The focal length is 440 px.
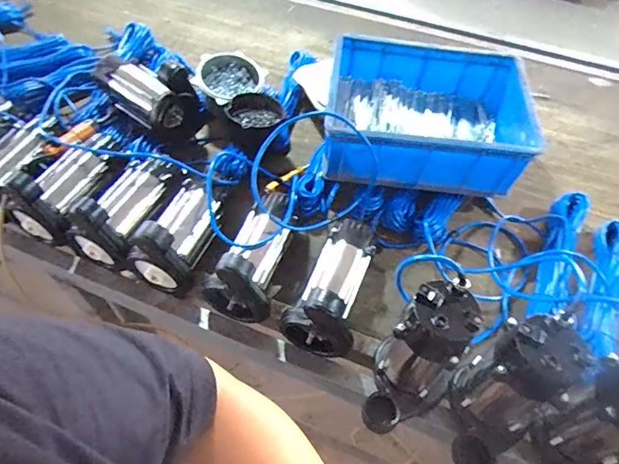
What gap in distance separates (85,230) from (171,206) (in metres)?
0.150

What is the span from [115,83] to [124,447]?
0.910m

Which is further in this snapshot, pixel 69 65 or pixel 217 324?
pixel 69 65

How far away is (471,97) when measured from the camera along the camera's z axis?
1.037 metres

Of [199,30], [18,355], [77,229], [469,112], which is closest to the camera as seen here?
[18,355]

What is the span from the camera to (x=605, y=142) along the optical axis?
3.635ft

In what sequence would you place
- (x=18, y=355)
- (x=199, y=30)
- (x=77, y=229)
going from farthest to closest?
(x=199, y=30)
(x=77, y=229)
(x=18, y=355)

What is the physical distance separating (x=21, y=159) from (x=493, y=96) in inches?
41.03

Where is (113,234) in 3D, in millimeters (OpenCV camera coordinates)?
(-345, 4, 773)

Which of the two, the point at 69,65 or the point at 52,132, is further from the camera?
the point at 69,65

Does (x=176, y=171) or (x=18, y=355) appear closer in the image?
(x=18, y=355)

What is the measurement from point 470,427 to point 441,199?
0.437 metres

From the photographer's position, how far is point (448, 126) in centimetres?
101.4

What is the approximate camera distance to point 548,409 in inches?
26.51

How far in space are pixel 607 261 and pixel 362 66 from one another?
25.41 inches

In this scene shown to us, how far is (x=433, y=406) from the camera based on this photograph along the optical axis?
27.64 inches

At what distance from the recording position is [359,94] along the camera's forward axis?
1.010 meters

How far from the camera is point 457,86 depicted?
1011mm

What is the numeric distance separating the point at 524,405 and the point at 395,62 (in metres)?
0.743

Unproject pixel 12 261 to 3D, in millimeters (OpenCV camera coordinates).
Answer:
(-591, 58, 872)

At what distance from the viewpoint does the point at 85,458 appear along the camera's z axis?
0.745ft

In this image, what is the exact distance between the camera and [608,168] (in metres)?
1.063

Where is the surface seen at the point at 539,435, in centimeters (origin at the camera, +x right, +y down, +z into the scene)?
(35.3, 31.1, 67.2)
